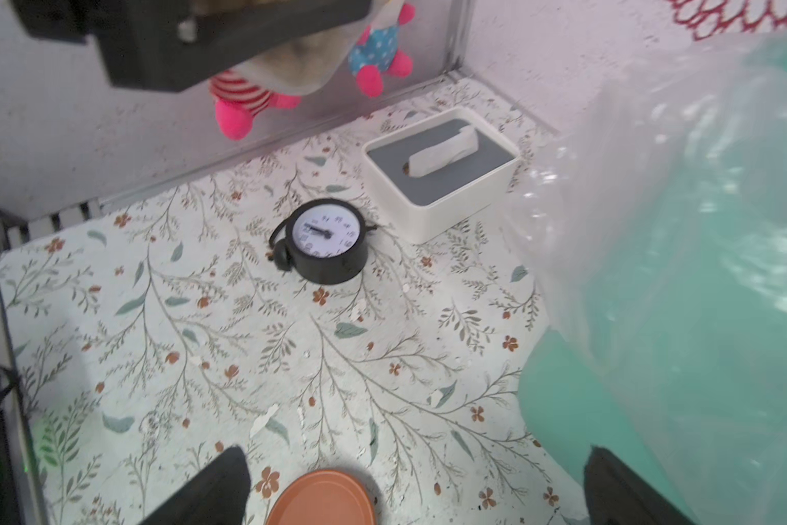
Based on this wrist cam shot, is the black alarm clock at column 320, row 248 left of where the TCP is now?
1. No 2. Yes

2

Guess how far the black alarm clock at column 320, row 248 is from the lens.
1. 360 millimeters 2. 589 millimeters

1

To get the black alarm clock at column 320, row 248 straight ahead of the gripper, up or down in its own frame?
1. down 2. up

1

